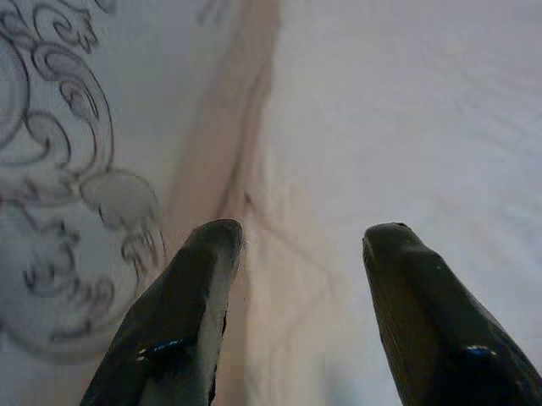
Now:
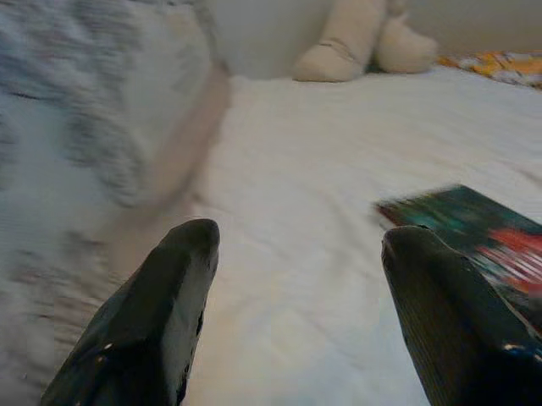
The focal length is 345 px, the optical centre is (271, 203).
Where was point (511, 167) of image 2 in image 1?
out of view
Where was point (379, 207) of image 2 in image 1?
out of view
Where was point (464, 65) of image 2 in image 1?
out of view
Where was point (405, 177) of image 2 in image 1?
out of view
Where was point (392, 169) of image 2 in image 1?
out of view
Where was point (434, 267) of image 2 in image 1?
on the gripper
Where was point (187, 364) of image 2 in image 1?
on the gripper
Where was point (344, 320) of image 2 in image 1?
out of view
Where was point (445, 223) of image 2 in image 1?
out of view
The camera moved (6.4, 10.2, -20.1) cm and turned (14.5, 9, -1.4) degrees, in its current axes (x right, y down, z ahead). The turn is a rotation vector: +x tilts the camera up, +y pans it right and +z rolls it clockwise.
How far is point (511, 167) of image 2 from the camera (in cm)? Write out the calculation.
In image 1: out of view, so can't triangulate
Estimated depth ≈ 49.0 cm
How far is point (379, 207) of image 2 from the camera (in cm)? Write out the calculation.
In image 1: out of view, so can't triangulate
Estimated depth ≈ 38.8 cm
